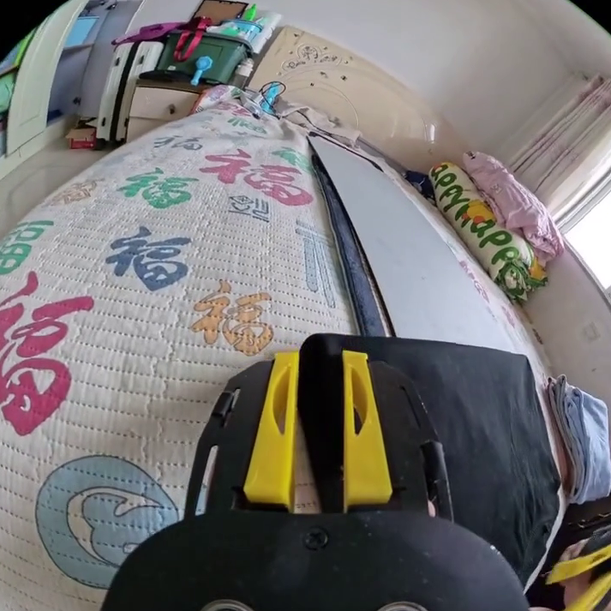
camera range to the point at (469, 422)	31.8 centimetres.
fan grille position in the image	Not in view.
depth reading for the point at (130, 238)	31.6 centimetres.
long grey board position in the image	(404, 247)
